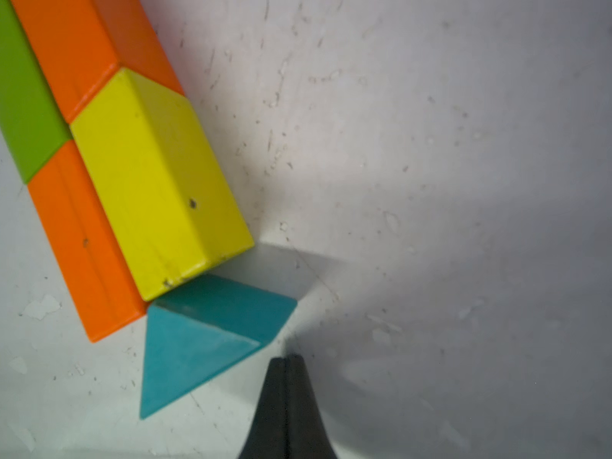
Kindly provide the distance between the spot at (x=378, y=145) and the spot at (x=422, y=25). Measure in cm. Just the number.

3.3

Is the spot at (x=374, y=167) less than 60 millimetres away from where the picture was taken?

No

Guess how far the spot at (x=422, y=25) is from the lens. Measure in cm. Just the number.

7.7

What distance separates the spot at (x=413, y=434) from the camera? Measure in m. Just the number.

0.092

